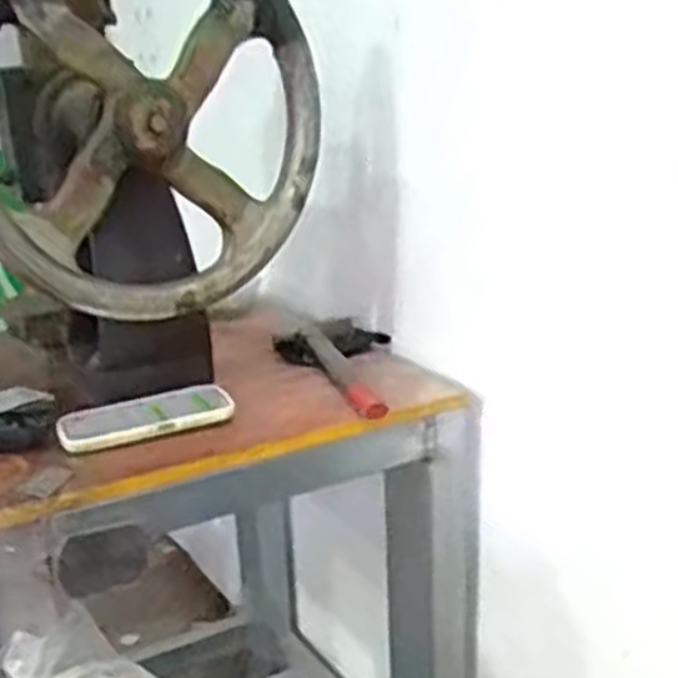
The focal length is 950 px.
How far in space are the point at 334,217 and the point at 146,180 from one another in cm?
39.5

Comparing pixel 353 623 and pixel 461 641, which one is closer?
pixel 461 641

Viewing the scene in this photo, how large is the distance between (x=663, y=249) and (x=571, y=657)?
51.7 cm

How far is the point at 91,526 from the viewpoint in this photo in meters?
0.821

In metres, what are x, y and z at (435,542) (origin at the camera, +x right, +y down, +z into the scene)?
(0.109, 0.229, 1.049)

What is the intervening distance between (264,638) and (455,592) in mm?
579

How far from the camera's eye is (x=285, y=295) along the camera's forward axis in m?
1.295

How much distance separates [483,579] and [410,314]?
33.0cm

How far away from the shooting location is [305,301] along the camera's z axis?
1.321 meters

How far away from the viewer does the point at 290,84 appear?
0.962 m

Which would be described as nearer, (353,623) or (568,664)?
(568,664)

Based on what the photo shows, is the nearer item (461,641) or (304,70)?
(304,70)

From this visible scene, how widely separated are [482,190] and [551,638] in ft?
1.757

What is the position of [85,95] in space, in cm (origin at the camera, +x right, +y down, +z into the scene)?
(-24.5, -23.4, 94.2)

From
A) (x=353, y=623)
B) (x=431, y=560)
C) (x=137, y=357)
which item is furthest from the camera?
(x=353, y=623)

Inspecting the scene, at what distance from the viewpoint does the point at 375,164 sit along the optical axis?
1.174 m

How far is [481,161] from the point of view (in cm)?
101.4

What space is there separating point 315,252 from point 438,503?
0.411 meters

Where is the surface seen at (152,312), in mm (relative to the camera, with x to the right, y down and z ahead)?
(-182, -25, 934)

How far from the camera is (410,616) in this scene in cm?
110.3

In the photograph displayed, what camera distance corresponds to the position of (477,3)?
91.5 centimetres

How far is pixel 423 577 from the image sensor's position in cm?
106.9

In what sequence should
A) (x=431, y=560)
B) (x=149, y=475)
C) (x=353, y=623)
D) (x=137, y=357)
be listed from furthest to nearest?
(x=353, y=623) > (x=431, y=560) > (x=137, y=357) > (x=149, y=475)
